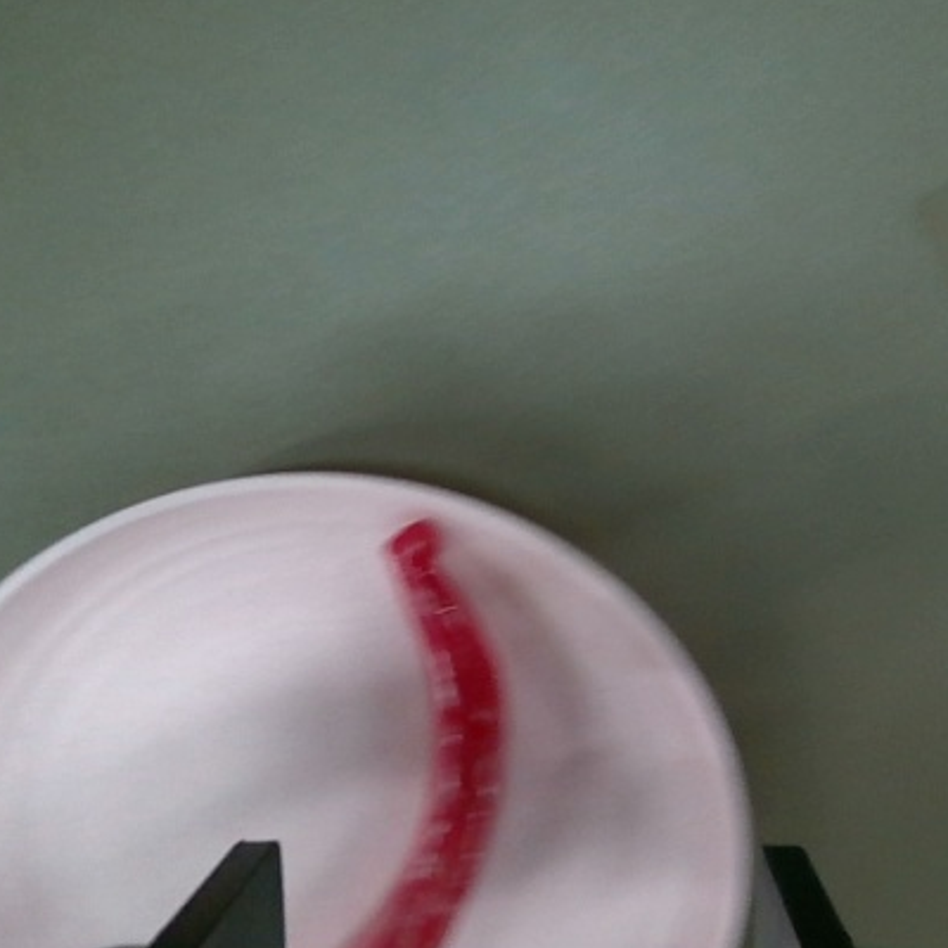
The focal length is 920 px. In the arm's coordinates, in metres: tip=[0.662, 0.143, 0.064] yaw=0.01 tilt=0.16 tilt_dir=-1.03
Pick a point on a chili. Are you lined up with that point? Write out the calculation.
Chili: at (451, 754)
Where the gripper would land: (517, 717)
Offset right in the image ≈ -0.016 m
Offset up in the image ≈ -0.008 m
Image right, in the arm's axes = (cos(yaw), sin(yaw)) = (cos(0.01), sin(0.01)) = (1.000, 0.010)
Image up, in the arm's axes = (-sin(yaw), cos(yaw)) = (-0.010, 1.000)
Move = offset right × image right + offset up × image up = -0.016 × (1.000, 0.010) + (-0.008) × (-0.010, 1.000) = (-0.016, -0.008) m
Goal = tip + move = (0.662, 0.143) + (-0.016, -0.008) = (0.646, 0.135) m
Distance to move = √((-0.016)² + (-0.008)²) = 0.018 m
Lined up (within 0.02 m)? 0.018 < 0.02, so yes
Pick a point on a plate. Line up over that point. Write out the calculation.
Plate: at (98, 705)
Where the gripper would land: (517, 717)
Offset right in the image ≈ -0.100 m
Offset up in the image ≈ 0.010 m
Image right, in the arm's axes = (cos(yaw), sin(yaw)) = (cos(0.01), sin(0.01)) = (1.000, 0.010)
Image up, in the arm's axes = (-sin(yaw), cos(yaw)) = (-0.010, 1.000)
Move = offset right × image right + offset up × image up = -0.100 × (1.000, 0.010) + 0.010 × (-0.010, 1.000) = (-0.100, 0.009) m
Goal = tip + move = (0.662, 0.143) + (-0.100, 0.009) = (0.562, 0.152) m
Distance to move = √((-0.100)² + 0.009²) = 0.100 m
Lined up before the move (within 0.02 m)? 0.100 ≥ 0.02, so no
